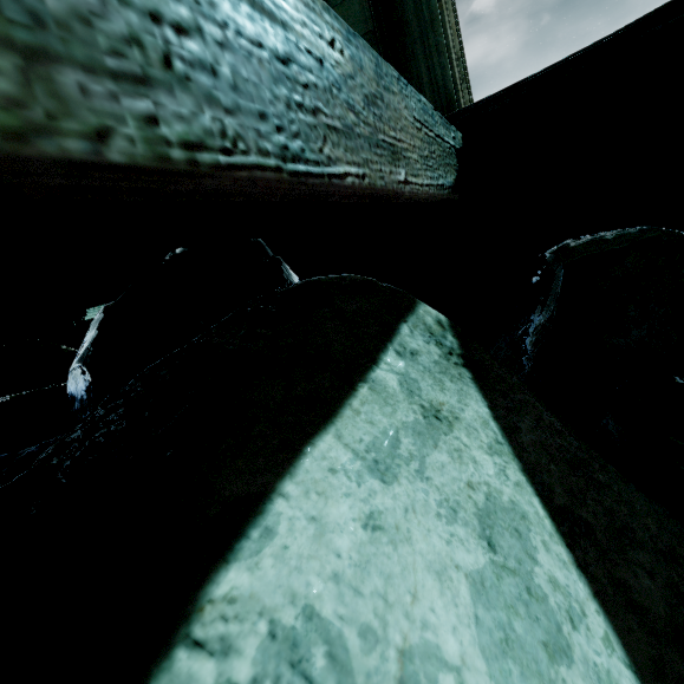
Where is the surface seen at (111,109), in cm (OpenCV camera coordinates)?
(-31, -32, 52)

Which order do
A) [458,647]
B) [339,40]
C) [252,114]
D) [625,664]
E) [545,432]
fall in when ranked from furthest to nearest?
[545,432] → [339,40] → [625,664] → [458,647] → [252,114]

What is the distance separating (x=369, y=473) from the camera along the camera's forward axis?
1194 millimetres

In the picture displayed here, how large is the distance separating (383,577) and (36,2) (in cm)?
119

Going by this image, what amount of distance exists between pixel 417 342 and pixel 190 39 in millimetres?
1513

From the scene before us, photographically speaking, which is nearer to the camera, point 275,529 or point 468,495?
point 275,529

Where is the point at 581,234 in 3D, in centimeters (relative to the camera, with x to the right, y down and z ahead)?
(277, -124, 434)

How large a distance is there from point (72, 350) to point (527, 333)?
6.19 meters

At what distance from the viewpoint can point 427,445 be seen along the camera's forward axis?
1.39 meters

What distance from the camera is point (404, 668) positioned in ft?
2.60

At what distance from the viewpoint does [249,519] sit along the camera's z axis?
0.96 metres

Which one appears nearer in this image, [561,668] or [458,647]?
[458,647]

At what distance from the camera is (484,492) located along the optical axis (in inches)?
52.0

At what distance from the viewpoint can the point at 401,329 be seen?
1.96 metres

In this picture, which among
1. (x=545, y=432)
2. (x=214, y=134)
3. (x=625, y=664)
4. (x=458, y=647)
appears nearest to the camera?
(x=214, y=134)

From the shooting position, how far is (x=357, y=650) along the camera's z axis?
787mm

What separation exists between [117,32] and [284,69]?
477mm

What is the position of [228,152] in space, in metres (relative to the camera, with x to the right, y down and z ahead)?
(-0.21, -0.35, 0.71)

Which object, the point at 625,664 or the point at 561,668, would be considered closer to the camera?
the point at 561,668

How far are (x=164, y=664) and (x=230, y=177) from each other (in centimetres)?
93

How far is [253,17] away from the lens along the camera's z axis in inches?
33.0

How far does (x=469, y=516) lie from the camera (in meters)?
1.21

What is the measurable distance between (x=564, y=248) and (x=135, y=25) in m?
3.14
